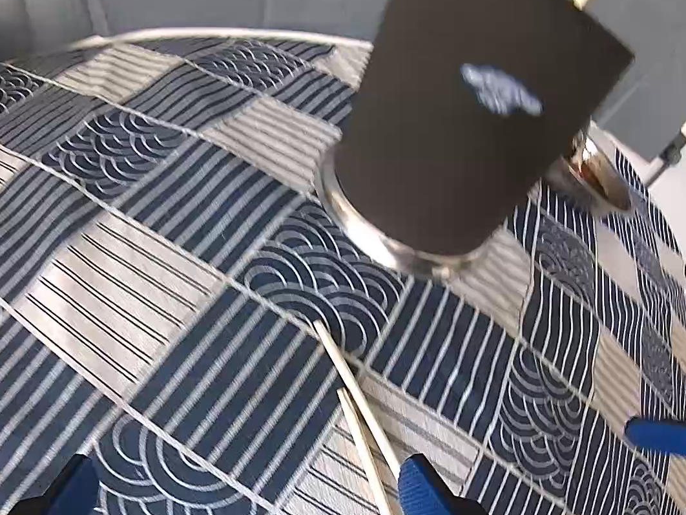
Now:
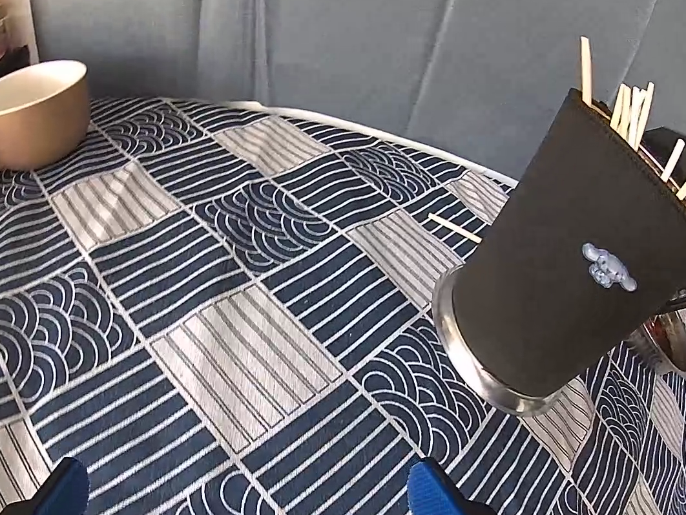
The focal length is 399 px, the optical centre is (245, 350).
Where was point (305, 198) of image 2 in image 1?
[155, 112]
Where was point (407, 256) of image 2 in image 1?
[279, 141]
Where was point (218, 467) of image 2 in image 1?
[106, 418]
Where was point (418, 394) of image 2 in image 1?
[315, 283]
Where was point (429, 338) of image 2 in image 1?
[319, 220]
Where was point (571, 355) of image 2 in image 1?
[487, 203]
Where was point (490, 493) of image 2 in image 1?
[428, 374]
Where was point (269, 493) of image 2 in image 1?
[166, 431]
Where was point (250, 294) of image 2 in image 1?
[106, 224]
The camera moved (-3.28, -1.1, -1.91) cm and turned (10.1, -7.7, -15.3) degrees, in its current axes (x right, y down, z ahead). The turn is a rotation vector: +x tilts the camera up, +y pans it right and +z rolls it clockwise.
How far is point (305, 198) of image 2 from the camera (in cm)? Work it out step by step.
In image 1: (155, 112)
Lens distortion: too large to triangulate
Depth by eye ≈ 27.5 cm
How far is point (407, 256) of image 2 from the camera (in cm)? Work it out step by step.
In image 1: (279, 141)
Lens distortion: too large to triangulate
Depth by eye ≈ 25.7 cm
